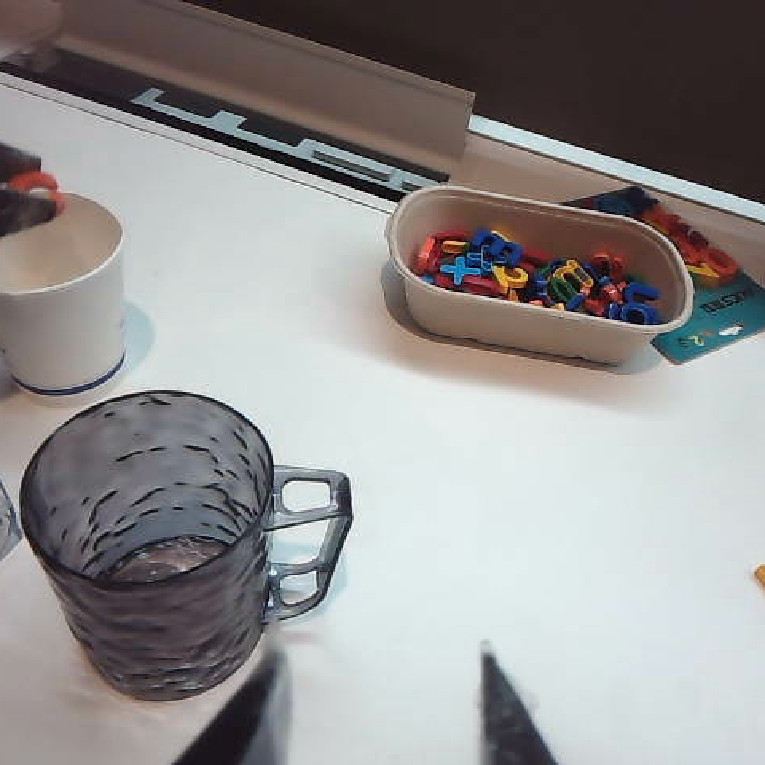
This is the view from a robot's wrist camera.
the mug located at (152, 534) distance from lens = 31.0 cm.
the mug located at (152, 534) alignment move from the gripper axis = Left: 12.0 cm, down: 13.6 cm.
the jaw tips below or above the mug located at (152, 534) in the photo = Below.
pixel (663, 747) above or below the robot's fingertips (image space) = Below.
